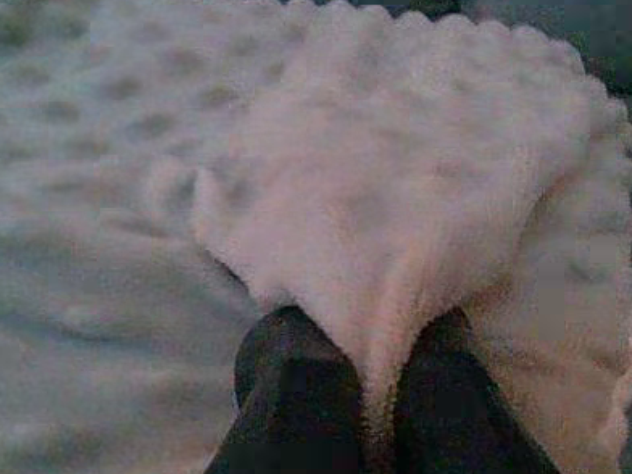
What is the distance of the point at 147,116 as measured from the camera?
0.15m

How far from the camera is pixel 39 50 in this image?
172mm

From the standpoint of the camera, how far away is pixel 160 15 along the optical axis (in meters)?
0.19

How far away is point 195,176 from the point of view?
0.13m

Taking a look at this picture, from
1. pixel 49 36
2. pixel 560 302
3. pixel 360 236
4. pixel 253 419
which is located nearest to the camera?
pixel 253 419

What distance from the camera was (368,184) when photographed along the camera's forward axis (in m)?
0.11

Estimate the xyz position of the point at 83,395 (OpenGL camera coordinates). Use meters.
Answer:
(-0.034, -0.023, -0.093)

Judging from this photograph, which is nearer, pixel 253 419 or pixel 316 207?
pixel 253 419

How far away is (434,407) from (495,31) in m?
0.18

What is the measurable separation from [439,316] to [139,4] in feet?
0.49

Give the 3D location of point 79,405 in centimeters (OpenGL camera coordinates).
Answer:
(-3.3, -2.4, -9.1)

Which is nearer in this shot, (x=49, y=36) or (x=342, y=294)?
(x=342, y=294)

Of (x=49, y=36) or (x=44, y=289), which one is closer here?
(x=44, y=289)

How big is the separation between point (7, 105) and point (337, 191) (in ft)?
0.29

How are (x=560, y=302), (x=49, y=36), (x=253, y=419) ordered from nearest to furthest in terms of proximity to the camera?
(x=253, y=419)
(x=560, y=302)
(x=49, y=36)

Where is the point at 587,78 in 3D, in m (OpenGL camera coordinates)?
(0.081, 0.047, -0.200)

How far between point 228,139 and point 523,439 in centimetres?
9.6

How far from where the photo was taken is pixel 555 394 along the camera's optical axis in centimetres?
10.4

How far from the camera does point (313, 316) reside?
3.34 inches

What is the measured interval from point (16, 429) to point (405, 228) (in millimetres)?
61

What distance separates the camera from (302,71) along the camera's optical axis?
0.567 ft

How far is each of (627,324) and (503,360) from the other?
3.3 cm

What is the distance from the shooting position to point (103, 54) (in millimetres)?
173
